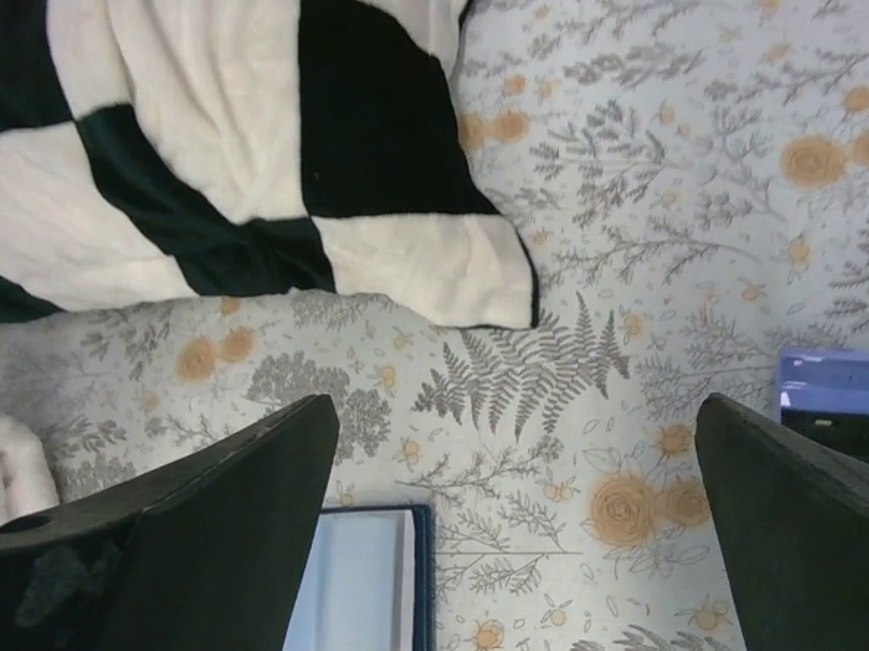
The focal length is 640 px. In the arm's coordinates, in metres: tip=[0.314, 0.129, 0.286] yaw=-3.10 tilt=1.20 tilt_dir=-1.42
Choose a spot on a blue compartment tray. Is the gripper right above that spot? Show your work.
Blue compartment tray: pixel (857, 368)
Where the gripper would land: (642, 486)
Gap right in the image ≈ 0.121 m
Gap up in the image ≈ 0.053 m
Image right, in the arm's axes = (cos(yaw), sin(yaw)) = (cos(-3.10), sin(-3.10)) = (-0.999, -0.042)
Image up, in the arm's axes = (-sin(yaw), cos(yaw)) = (0.042, -0.999)
Move = gap right * image right + gap up * image up = 0.121 * (-0.999, -0.042) + 0.053 * (0.042, -0.999) = (-0.119, -0.058) m
Target = tip + move = (0.314, 0.129) + (-0.119, -0.058) = (0.195, 0.071) m
Length of the move = sqrt((-0.119)^2 + (-0.058)^2) = 0.132 m
Lined up (within 0.02 m)? 0.132 >= 0.02, so no
